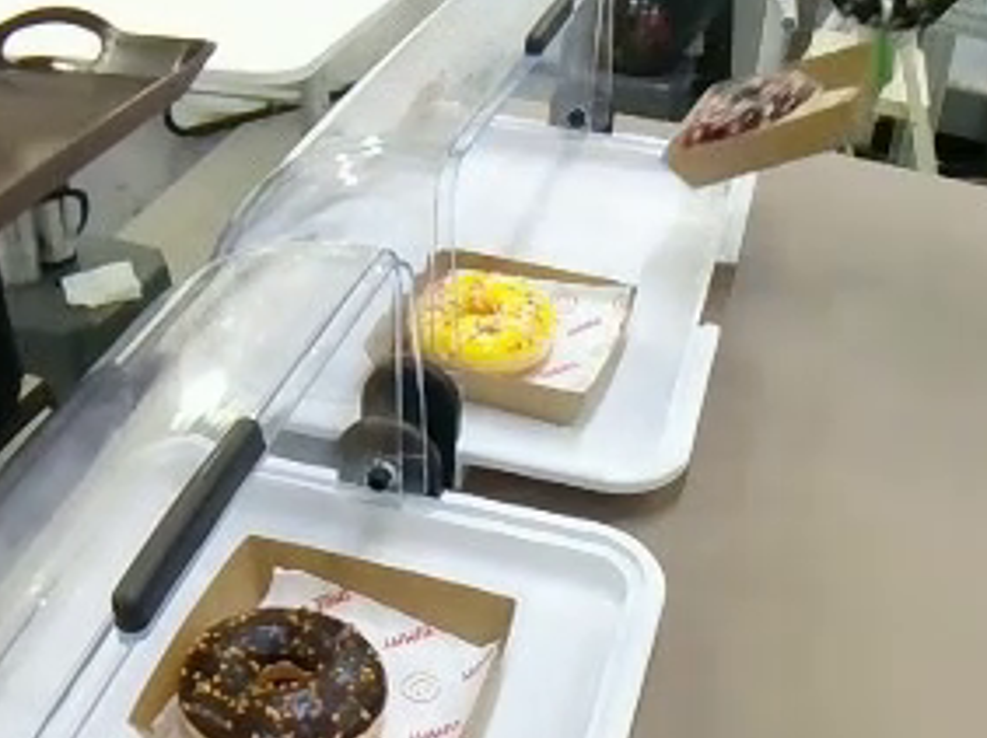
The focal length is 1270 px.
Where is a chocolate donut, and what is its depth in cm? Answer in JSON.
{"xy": [281, 687], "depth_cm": 54.1}
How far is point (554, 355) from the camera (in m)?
0.790
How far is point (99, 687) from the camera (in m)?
0.347
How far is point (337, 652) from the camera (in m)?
0.563
